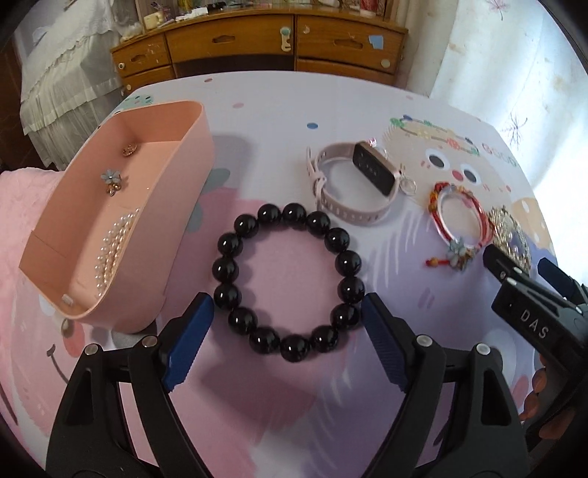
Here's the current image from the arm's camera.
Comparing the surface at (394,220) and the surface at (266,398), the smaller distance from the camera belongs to the surface at (266,398).
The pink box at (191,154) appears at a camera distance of 136 millimetres.
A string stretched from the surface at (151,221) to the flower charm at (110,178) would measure 109 millimetres.
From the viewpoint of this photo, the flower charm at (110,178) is 154 millimetres away.
